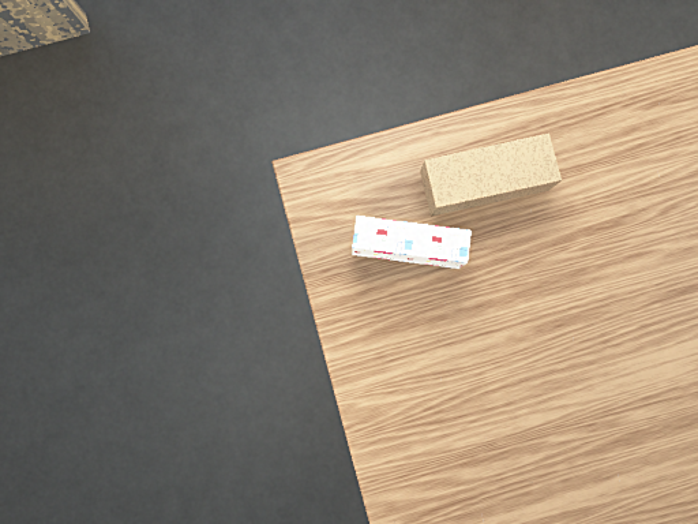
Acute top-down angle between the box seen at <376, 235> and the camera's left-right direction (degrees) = 8
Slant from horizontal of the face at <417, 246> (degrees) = 0
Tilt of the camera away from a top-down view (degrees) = 8
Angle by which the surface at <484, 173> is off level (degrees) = 0
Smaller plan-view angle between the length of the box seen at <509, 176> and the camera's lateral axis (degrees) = 12
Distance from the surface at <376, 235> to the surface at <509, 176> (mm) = 192
